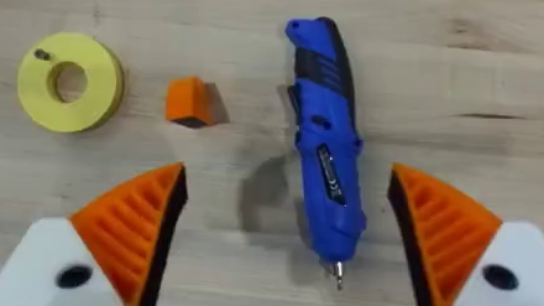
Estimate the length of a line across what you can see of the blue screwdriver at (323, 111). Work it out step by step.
True size ≈ 20.3 cm
Edges: (311, 20), (345, 261)
Apparent size = √((345 − 311)² + (261 − 20)²) = 243 px
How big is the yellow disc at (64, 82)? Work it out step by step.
True size ≈ 9.4 cm
Edges: (17, 82), (123, 82)
Apparent size = 123 − 17 = 106 px
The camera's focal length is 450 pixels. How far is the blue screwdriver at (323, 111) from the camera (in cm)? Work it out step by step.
Distance from the camera = focal length × true size ÷ apparent size = 450 × 20.3 ÷ 243 = 37.6 cm
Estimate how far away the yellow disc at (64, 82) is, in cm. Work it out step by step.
Distance from the camera = focal length × true size ÷ apparent size = 450 × 9.4 ÷ 106 = 39.9 cm
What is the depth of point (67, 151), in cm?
41.7
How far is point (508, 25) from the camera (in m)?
0.410
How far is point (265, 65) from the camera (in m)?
0.415
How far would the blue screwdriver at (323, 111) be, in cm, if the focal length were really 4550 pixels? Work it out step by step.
Distance from the camera = focal length × true size ÷ apparent size = 4550 × 20.3 ÷ 243 = 380.1 cm
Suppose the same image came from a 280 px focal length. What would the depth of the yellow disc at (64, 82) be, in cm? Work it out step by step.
Distance from the camera = focal length × true size ÷ apparent size = 280 × 9.4 ÷ 106 = 24.8 cm
